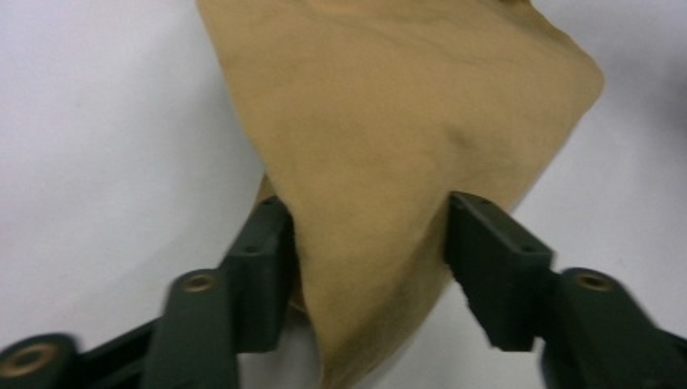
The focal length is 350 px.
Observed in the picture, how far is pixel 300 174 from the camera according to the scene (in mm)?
82

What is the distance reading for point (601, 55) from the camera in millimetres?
224

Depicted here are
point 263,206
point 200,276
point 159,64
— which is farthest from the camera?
point 159,64

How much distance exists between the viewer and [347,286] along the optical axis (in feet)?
0.247

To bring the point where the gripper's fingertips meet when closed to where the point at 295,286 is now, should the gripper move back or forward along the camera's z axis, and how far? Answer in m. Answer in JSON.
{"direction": "back", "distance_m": 0.023}

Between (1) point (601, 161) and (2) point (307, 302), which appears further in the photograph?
(1) point (601, 161)

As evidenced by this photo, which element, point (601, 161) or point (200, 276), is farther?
point (601, 161)

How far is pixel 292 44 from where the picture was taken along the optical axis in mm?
101

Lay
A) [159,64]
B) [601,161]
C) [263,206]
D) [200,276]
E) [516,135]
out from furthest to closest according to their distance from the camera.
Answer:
1. [601,161]
2. [159,64]
3. [516,135]
4. [263,206]
5. [200,276]

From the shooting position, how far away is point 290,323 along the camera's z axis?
108 millimetres

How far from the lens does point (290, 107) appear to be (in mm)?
90

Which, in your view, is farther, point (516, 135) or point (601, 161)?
point (601, 161)

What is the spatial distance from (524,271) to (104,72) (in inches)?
6.20

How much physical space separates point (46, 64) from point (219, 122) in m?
0.067

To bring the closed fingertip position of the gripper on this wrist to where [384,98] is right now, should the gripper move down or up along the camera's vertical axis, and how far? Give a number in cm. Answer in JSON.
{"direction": "up", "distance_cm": 3.4}

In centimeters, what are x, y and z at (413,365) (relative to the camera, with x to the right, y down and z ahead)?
(2.3, 5.6, 11.5)

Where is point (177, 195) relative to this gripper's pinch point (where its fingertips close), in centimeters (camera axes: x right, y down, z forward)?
(-6.7, -0.7, 0.7)

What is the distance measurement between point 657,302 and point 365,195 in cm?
15.0

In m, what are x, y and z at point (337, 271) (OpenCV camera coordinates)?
(-0.001, 0.016, 0.075)

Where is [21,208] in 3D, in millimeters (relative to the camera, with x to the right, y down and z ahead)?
(-99, 4, 107)

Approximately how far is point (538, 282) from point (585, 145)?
0.153m

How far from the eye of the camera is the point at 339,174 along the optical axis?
8.5 cm

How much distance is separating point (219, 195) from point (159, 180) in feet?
0.068

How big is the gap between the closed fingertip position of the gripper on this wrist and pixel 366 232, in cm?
3.5

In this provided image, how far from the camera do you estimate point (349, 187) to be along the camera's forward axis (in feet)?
0.274

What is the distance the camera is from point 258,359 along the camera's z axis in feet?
0.342

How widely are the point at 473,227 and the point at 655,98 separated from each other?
0.222 meters
